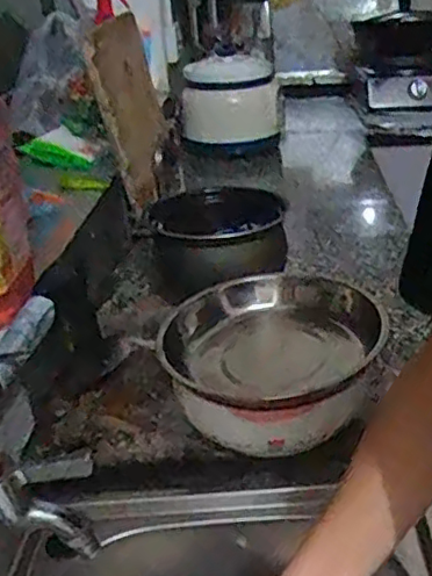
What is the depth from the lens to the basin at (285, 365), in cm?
71.5
